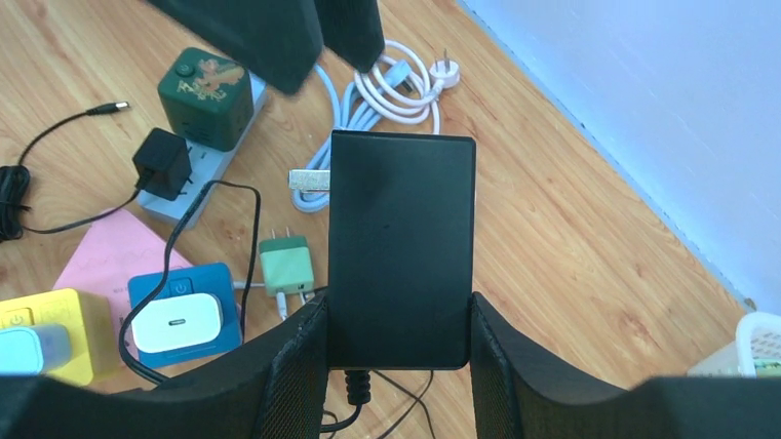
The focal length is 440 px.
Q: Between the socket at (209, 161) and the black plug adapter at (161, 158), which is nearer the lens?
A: black plug adapter
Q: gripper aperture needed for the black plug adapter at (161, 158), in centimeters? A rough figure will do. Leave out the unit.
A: 5
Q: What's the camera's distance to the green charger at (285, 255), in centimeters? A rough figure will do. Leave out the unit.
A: 38
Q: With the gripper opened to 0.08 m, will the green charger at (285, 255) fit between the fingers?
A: yes
